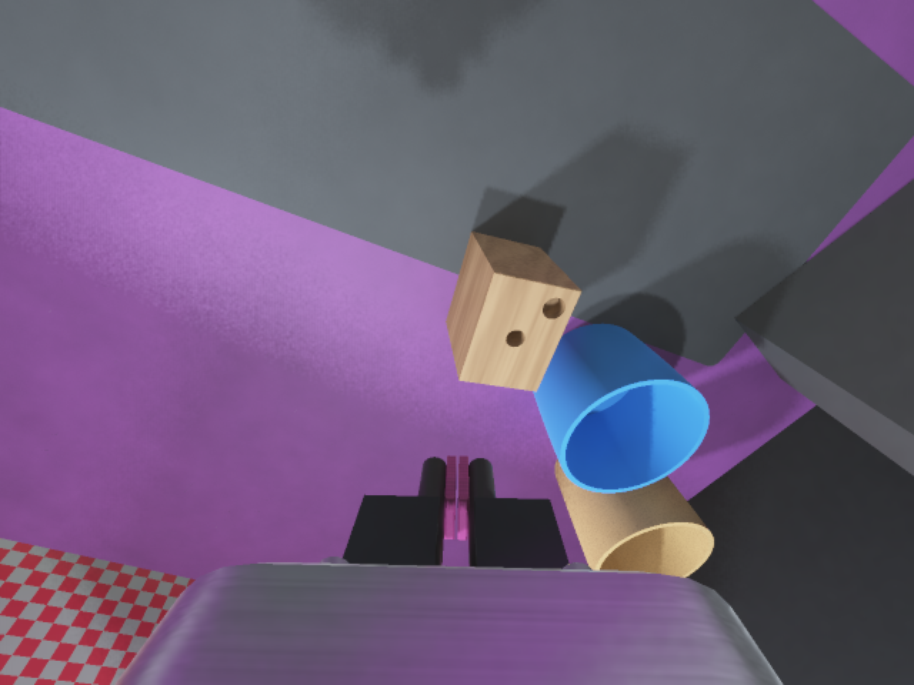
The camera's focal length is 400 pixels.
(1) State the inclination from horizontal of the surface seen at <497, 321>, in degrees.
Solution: 0 deg
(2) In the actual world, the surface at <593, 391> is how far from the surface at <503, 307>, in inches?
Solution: 3.8 in
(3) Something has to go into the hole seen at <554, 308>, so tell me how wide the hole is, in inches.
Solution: 0.5 in
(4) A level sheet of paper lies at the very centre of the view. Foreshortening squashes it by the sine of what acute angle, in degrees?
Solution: 58 deg
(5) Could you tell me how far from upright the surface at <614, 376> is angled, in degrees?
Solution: 1 deg
